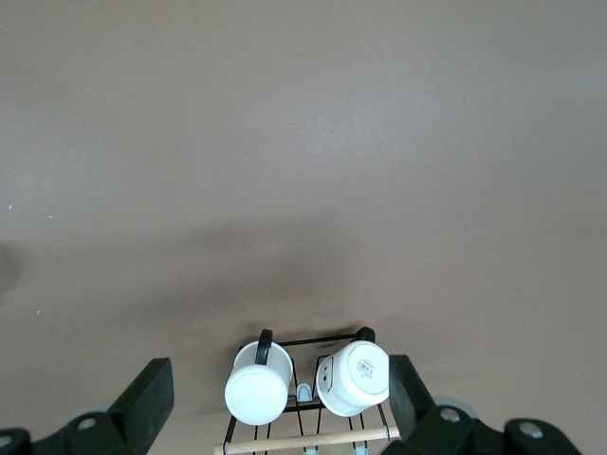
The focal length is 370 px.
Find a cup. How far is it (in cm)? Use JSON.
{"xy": [262, 372], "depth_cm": 49.8}
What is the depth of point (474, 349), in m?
0.649
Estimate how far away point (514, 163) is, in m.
0.593
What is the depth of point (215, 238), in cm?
61.0
